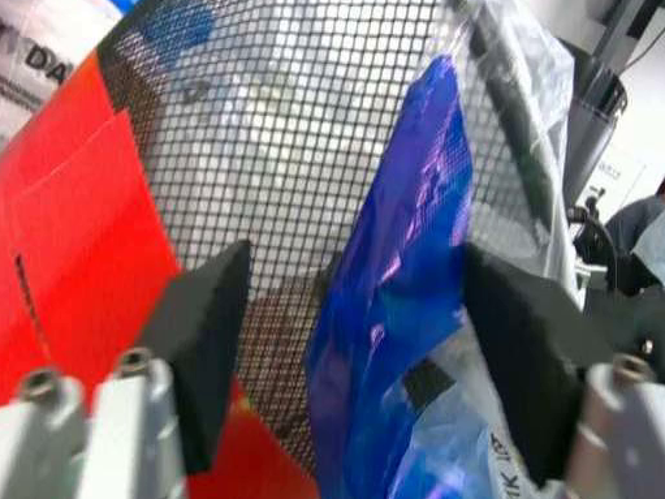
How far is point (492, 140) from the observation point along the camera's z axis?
14.5 cm

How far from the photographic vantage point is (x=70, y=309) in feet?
0.455

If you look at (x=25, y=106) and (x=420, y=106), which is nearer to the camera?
(x=420, y=106)

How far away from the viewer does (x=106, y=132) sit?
15.0cm

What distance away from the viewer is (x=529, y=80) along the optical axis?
141mm

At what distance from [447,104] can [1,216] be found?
15.5cm

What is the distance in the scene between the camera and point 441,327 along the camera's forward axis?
0.441 feet

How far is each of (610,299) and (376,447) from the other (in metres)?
0.192

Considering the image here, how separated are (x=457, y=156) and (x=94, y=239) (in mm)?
121

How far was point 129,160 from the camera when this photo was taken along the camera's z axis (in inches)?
5.75

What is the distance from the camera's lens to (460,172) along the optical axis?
0.130 meters

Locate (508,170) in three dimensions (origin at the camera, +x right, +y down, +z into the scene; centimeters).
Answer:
(6.0, -2.0, 14.6)

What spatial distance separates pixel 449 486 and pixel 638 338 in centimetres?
14.5

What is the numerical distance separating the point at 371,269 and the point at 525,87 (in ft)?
0.222

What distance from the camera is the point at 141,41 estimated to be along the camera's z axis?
16.3 centimetres

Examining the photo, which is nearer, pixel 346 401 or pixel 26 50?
pixel 346 401

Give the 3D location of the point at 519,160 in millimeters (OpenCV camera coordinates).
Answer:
(63, -22, 144)

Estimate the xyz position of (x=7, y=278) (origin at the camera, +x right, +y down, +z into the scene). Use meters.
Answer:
(-0.113, 0.007, 0.142)

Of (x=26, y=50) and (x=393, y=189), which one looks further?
(x=26, y=50)

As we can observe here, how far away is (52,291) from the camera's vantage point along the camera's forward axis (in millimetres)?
140

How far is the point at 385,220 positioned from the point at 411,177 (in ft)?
0.040
